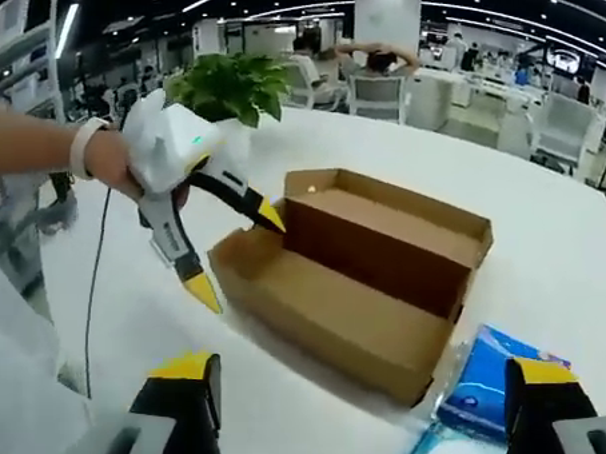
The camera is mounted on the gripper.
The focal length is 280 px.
- At what distance from the camera does the surface at <527, 273> appear in cm? Tell me briefly.
- 35.9 cm or so.
- What's the distance to the potted plant at <231, 86> from the camera position in cm? Answer in a sentence.
- Its depth is about 63.7 cm.
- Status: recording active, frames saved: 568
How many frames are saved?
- 568 frames have been saved.
- How far off is the surface at <553, 249> from whoever took this picture in cm? Tell me briefly.
- 39.1 cm, roughly.
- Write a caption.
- A hand holds a yellow-tipped gripper at an open cardboard box on a white table in a busy office.
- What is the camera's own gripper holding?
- Nothing, its jaws are open
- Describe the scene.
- An open, empty cardboard box sits on a white table, with a blue packet to its right and a leafy green plant behind it. A person's hand holds a white and grey gripper with yellow tips at the left side of the box. Behind the table is a large office with desks, white chairs and several people.
